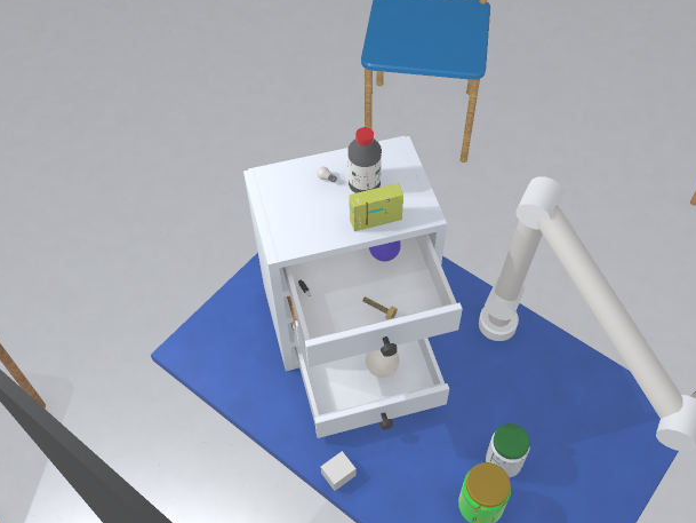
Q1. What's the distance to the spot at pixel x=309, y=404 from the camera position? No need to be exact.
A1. 162 cm

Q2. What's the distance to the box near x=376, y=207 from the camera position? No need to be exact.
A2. 135 cm

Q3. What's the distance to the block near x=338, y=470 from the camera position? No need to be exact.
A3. 150 cm

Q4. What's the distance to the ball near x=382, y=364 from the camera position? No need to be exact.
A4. 158 cm

